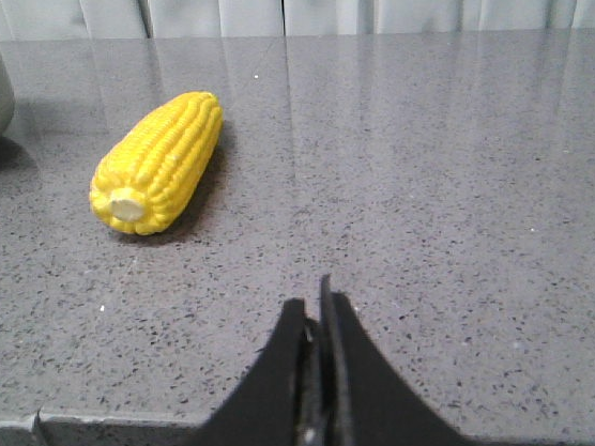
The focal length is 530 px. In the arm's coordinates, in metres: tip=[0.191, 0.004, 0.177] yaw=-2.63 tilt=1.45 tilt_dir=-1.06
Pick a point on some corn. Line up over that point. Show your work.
Corn: at (145, 181)
Where the gripper would land: below the picture
Error right in the picture ≈ -0.090 m
Error up in the picture ≈ 0.155 m
Picture right, in the arm's axes = (cos(yaw), sin(yaw)) = (cos(-2.63), sin(-2.63)) = (-0.872, -0.490)
Picture up, in the arm's axes = (-sin(yaw), cos(yaw)) = (0.490, -0.872)
Move = error right * picture right + error up * picture up = -0.090 * (-0.872, -0.490) + 0.155 * (0.490, -0.872) = (0.154, -0.091) m
New position = tip + move = (0.191, 0.004) + (0.154, -0.091) = (0.345, -0.087) m
Length of the move = sqrt(0.154^2 + (-0.091)^2) = 0.179 m
Lined up already (within 0.02 m)? 0.179 >= 0.02, so no
